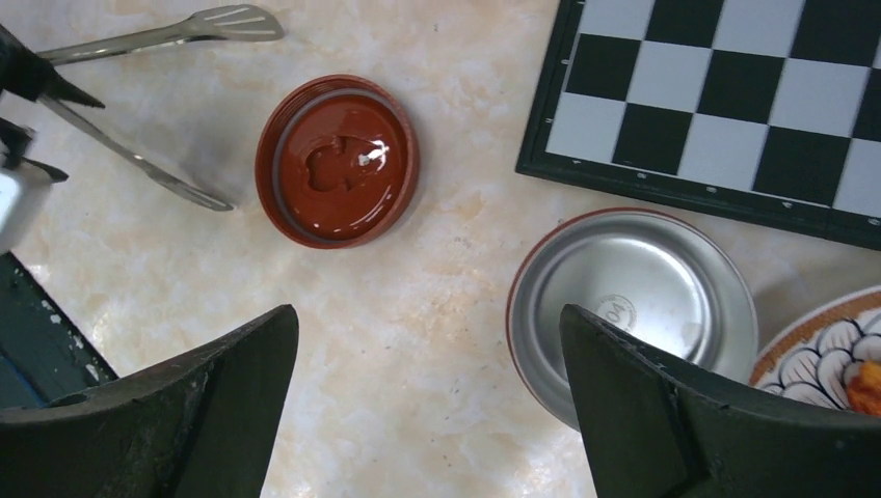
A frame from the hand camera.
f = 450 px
1. If you cut out the food at (x=860, y=384) and the round brown lid at (x=338, y=150) and pasted them in a row keeping their left-to-right order, which would be leftmost, the round brown lid at (x=338, y=150) or the food at (x=860, y=384)?
the round brown lid
2. Which half of the picture (left or right) would you mask so that the food at (x=860, y=384) disappears?
right
3. Relative to the round brown lid at (x=338, y=150), does the gripper go away from or toward it when sliding slightly right in the camera's view?
away from
4. Sweeping your eyes across from the left edge, would the patterned plate at (x=808, y=362) be seen after or before the midpoint?
after
5. Want the patterned plate at (x=808, y=362) farther from the image centre? Push it from which side, left or right?
left
